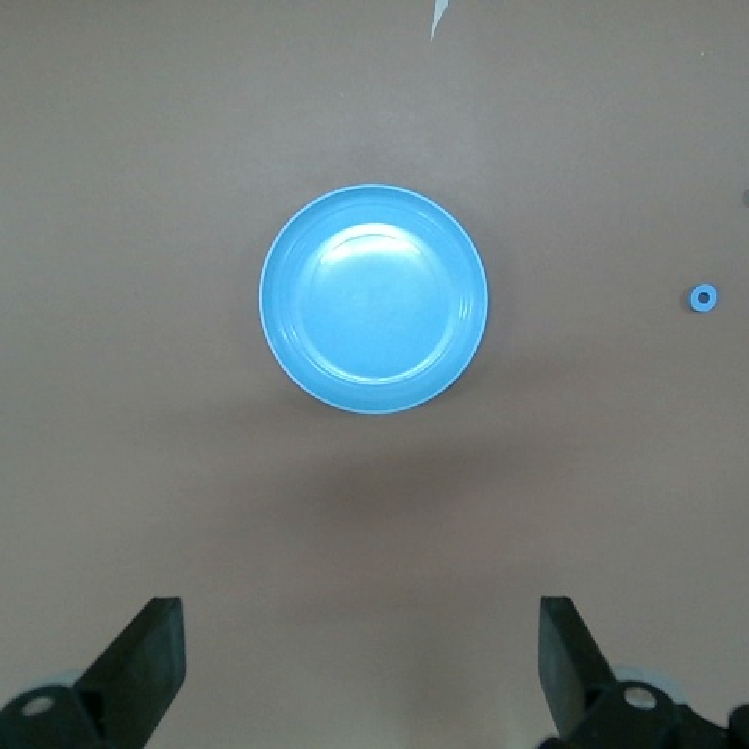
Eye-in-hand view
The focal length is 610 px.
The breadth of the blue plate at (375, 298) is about 0.197 metres.
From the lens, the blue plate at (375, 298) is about 0.541 metres away.
